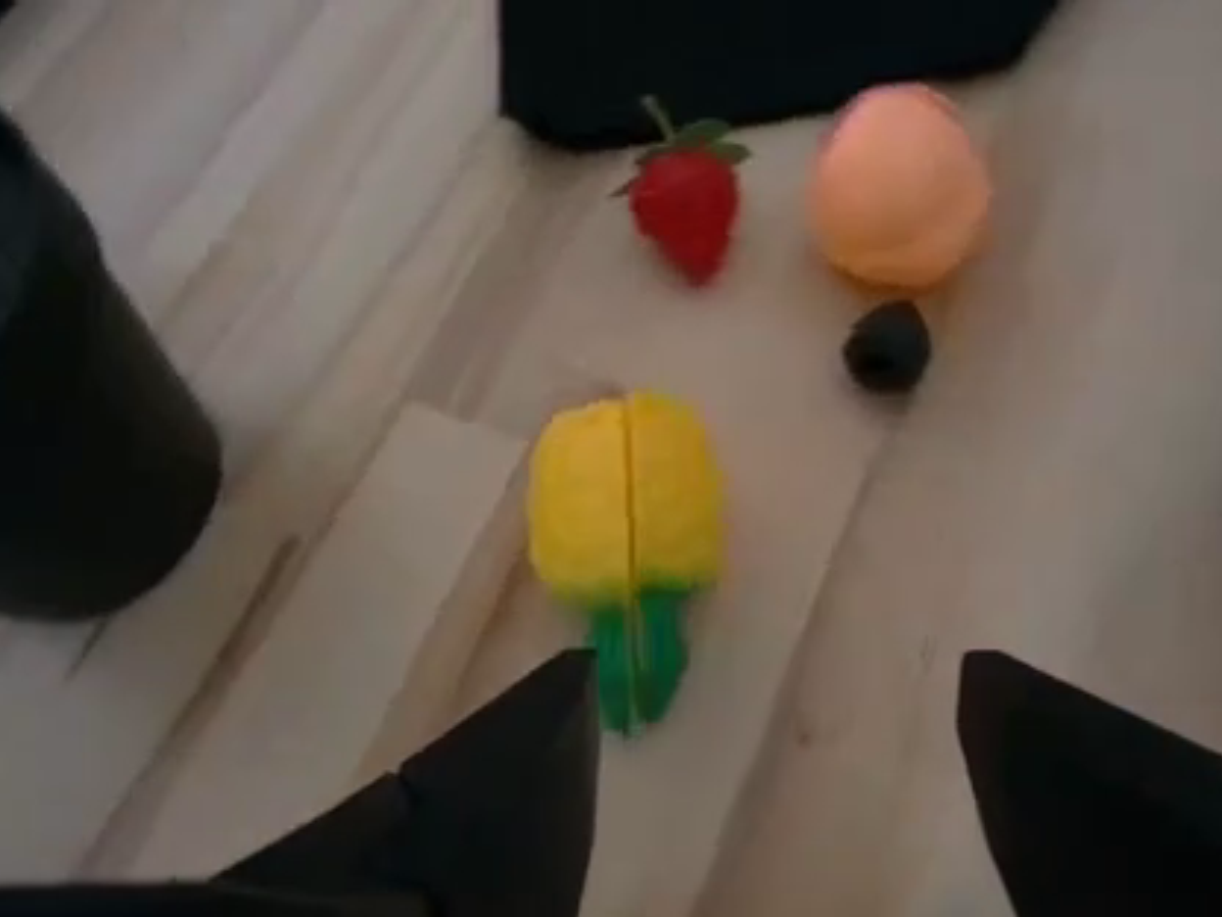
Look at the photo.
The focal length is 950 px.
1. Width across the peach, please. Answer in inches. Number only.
1.8
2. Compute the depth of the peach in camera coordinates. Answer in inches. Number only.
9.6
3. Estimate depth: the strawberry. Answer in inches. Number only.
10.7
